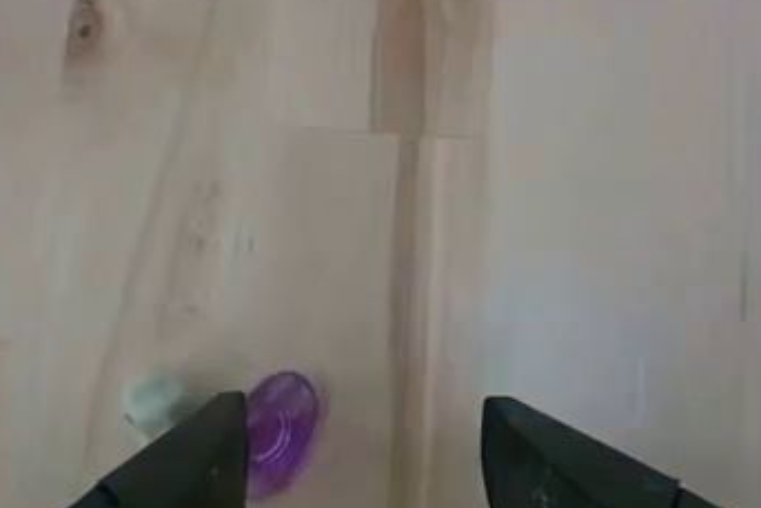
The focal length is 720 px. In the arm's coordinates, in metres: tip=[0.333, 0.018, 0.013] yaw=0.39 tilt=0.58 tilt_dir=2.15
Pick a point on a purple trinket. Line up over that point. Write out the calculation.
Purple trinket: pixel (278, 429)
Spot straight below the gripper: (372, 432)
Offset right in the image ≈ -0.017 m
Offset up in the image ≈ 0.001 m
Image right, in the arm's axes = (cos(yaw), sin(yaw)) = (cos(0.39), sin(0.39)) = (0.925, 0.380)
Image up, in the arm's axes = (-sin(yaw), cos(yaw)) = (-0.380, 0.925)
Move = offset right × image right + offset up × image up = -0.017 × (0.925, 0.380) + 0.001 × (-0.380, 0.925) = (-0.016, -0.006) m
Target = tip + move = (0.333, 0.018) + (-0.016, -0.006) = (0.317, 0.012) m
Distance to move = √((-0.016)² + (-0.006)²) = 0.017 m
Lined up before moving (within 0.02 m)? 0.017 < 0.02, so yes
